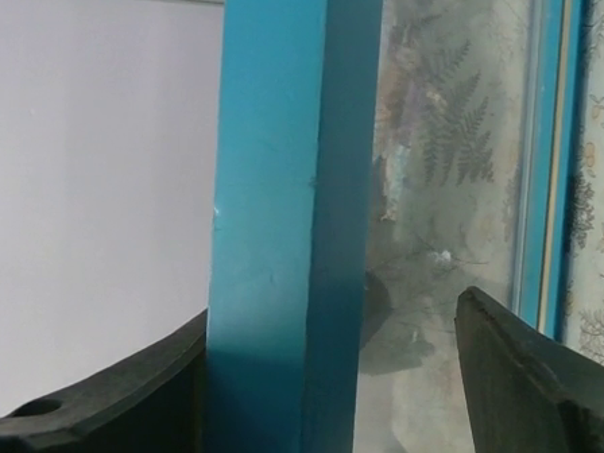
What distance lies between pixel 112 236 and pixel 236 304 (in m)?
0.89

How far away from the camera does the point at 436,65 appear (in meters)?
0.54

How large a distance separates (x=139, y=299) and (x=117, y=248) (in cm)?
8.7

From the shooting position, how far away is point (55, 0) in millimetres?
939

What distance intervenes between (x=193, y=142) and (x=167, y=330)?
300 mm

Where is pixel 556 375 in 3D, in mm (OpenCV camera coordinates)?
(38, 22, 83)

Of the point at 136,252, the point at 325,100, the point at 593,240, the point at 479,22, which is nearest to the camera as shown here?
the point at 325,100

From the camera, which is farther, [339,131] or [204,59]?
[204,59]

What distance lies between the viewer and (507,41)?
19.25 inches

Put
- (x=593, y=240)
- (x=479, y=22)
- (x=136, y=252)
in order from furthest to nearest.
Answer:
(x=136, y=252), (x=479, y=22), (x=593, y=240)

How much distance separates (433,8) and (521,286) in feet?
1.10

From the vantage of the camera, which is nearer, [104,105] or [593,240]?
[593,240]

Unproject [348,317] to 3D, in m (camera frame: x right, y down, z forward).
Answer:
(0.008, 0.016, 0.099)

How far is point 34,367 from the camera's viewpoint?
3.070 ft

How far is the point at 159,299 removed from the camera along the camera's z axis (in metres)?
0.94

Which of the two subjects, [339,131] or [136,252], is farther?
[136,252]

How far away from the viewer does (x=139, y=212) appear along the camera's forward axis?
0.94 metres

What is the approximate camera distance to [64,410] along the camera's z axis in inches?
2.96

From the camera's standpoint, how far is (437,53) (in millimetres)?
549

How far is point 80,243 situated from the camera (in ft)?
3.08

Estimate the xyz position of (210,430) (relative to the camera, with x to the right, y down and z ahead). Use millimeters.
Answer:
(-15, 34, 100)

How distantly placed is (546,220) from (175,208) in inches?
26.22

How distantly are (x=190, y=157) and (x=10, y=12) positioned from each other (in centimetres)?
34.7
